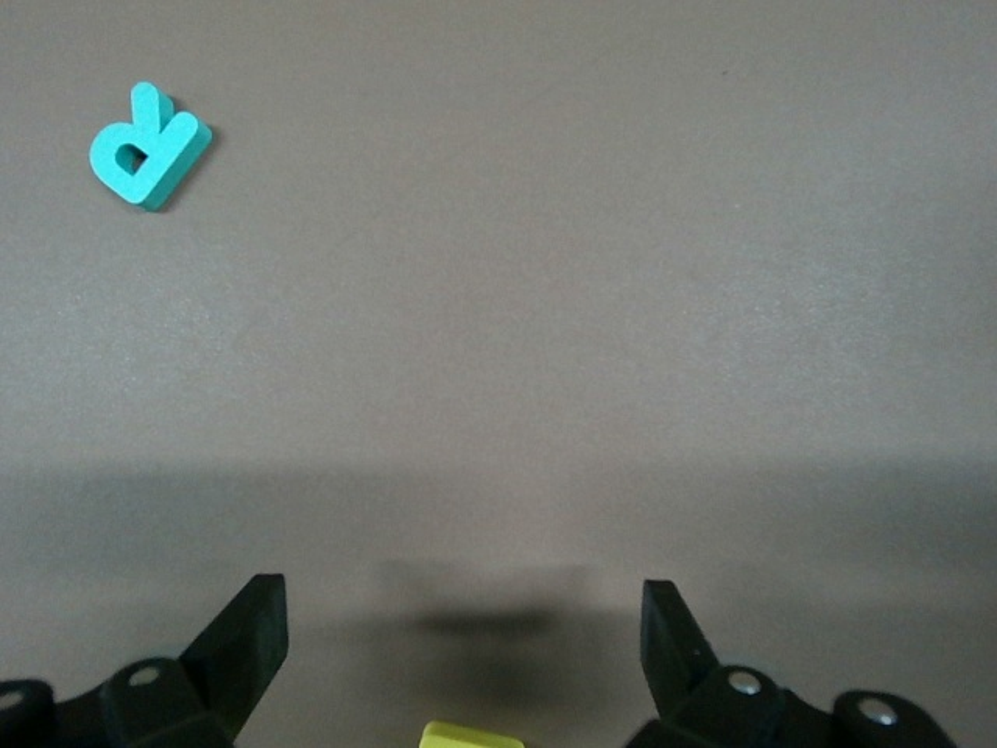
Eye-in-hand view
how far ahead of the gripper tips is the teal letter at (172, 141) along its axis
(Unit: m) Approx. 0.034 m.
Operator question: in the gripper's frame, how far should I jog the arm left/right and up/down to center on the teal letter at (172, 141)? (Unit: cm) Go 9.3 cm to the left and 13.4 cm up.
